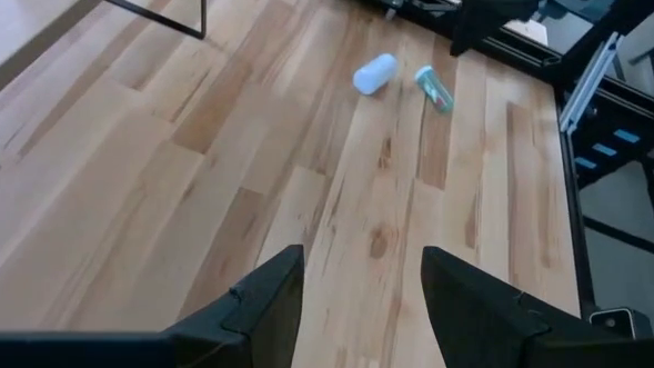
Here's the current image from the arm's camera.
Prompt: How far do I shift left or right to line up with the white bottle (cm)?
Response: right 3.4

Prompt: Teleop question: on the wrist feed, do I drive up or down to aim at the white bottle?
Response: up

